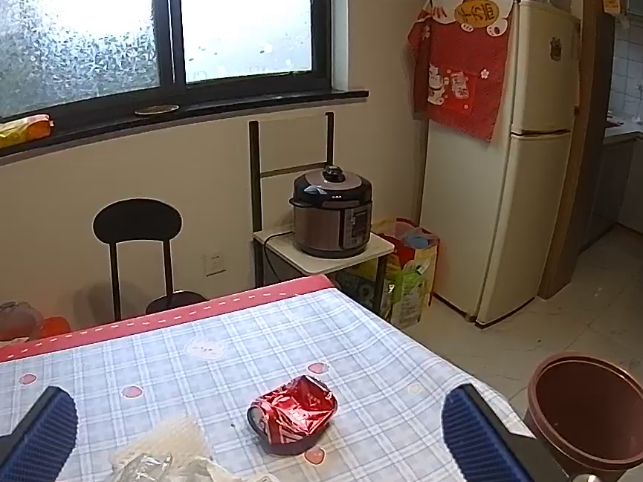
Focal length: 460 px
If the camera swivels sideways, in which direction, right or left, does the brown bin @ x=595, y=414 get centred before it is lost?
Right.
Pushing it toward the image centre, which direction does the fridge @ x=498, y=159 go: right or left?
Left.
